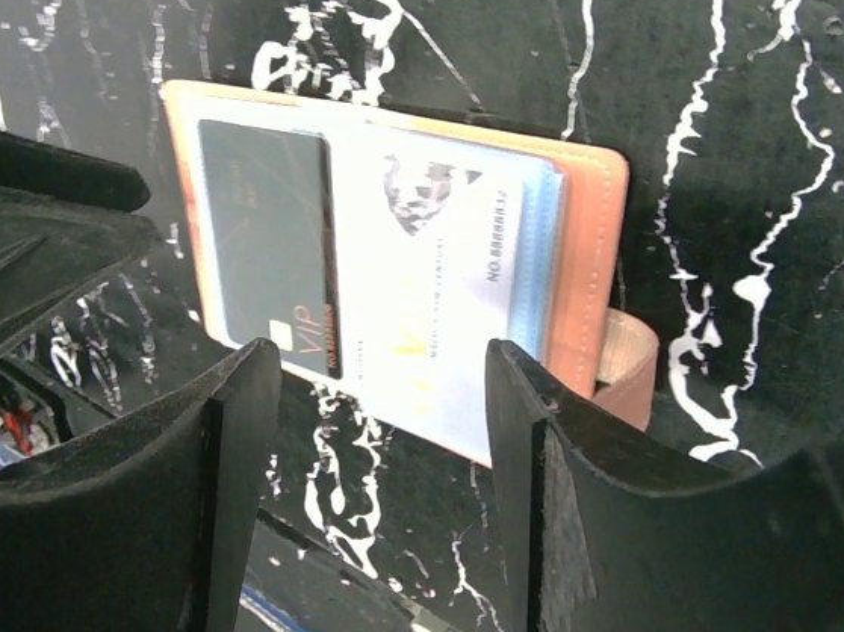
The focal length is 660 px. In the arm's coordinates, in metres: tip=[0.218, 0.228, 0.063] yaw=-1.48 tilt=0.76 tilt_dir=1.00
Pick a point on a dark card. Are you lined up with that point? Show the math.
Dark card: pixel (266, 164)
Spot straight below the gripper: (466, 293)
Gap right in the picture ≈ -0.073 m
Gap up in the picture ≈ 0.024 m
Picture right, in the arm's axes = (cos(yaw), sin(yaw)) = (cos(-1.48), sin(-1.48)) = (0.091, -0.996)
Picture up, in the arm's axes = (-sin(yaw), cos(yaw)) = (0.996, 0.091)
Move = gap right × picture right + gap up × picture up = -0.073 × (0.091, -0.996) + 0.024 × (0.996, 0.091) = (0.017, 0.075) m
Goal = tip + move = (0.218, 0.228) + (0.017, 0.075) = (0.235, 0.303) m
Distance to move = √(0.017² + 0.075²) = 0.077 m
Lined up (within 0.02 m)? 0.077 ≥ 0.02, so no
